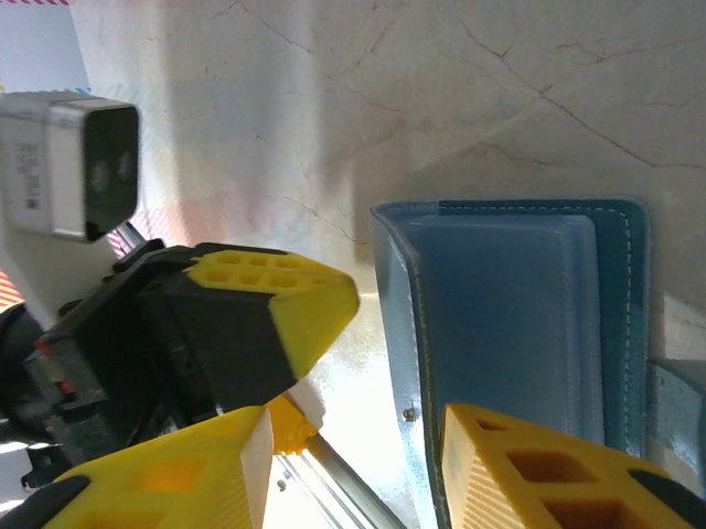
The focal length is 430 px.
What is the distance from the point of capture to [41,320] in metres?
0.149

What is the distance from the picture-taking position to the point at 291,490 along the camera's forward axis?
0.362 metres

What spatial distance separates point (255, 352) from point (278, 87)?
0.116m

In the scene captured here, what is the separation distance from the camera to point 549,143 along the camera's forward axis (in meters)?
0.107

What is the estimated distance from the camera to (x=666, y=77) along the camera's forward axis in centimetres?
8.5

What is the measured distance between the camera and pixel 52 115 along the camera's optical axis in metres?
0.125

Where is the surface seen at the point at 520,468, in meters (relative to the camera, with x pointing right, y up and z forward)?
(0.028, -0.033, 0.071)

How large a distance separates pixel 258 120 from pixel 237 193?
0.190ft

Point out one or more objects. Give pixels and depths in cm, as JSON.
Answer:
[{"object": "card holder", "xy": [498, 299], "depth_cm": 11.5}]

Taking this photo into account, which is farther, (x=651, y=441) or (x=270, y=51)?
(x=270, y=51)

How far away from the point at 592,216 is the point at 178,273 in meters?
0.135

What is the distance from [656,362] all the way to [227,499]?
0.101 m

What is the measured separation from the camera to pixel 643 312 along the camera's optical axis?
101 mm

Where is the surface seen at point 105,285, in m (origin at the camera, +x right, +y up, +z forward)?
(-0.087, -0.007, 0.154)

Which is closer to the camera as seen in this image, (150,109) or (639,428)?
(639,428)

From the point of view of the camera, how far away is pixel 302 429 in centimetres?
28.9

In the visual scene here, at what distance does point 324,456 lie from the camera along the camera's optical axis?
0.944 ft

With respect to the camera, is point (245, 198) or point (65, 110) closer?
point (65, 110)
